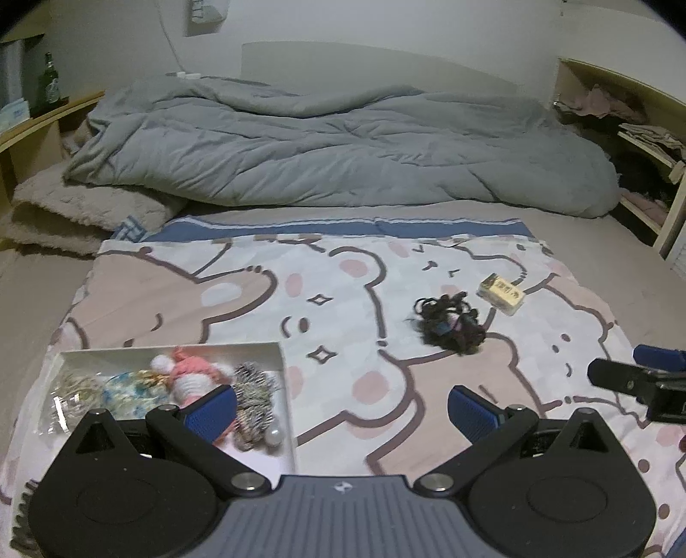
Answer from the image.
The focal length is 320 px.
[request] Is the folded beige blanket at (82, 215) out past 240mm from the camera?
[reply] yes
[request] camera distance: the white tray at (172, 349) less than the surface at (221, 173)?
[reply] yes
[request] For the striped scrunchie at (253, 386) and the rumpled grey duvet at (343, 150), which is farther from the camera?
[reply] the rumpled grey duvet
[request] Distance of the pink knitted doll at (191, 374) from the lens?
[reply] about 306mm
